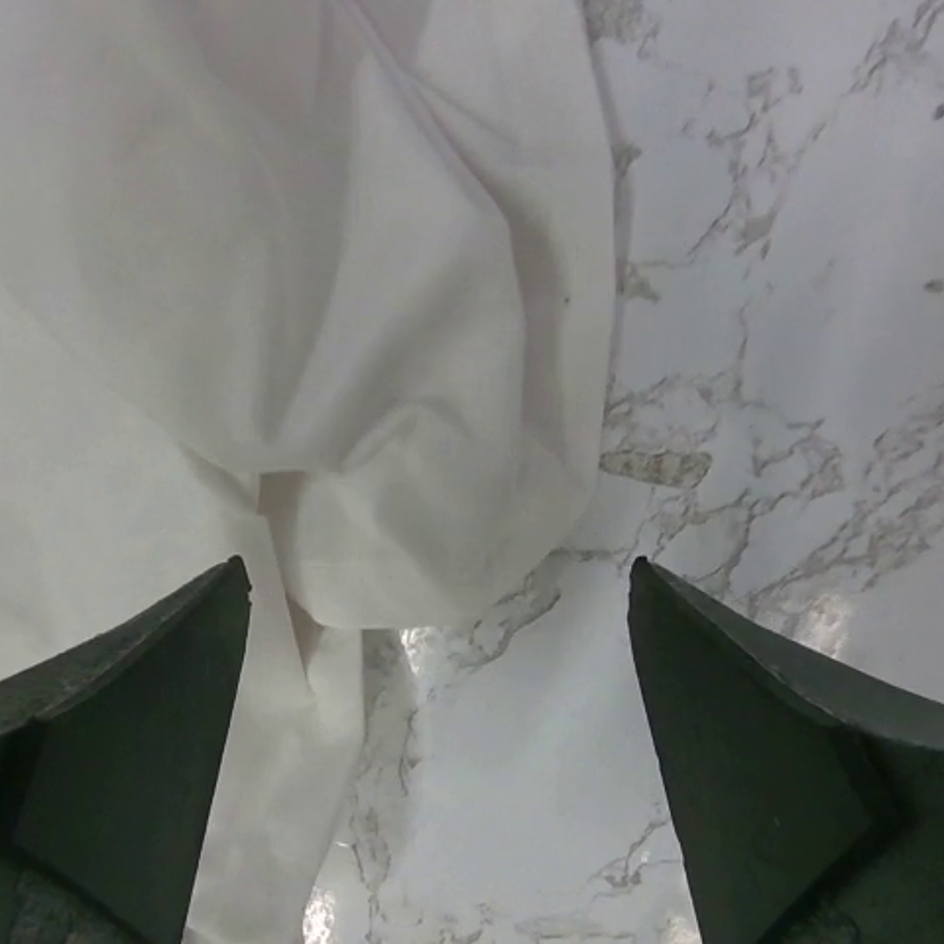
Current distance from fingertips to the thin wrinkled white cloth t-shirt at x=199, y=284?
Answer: 7.6 centimetres from the fingertips.
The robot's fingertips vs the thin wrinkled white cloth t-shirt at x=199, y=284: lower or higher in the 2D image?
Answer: The robot's fingertips are lower in the 2D image.
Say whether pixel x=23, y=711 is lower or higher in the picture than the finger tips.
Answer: In the picture, pixel x=23, y=711 appears lower than the finger tips.
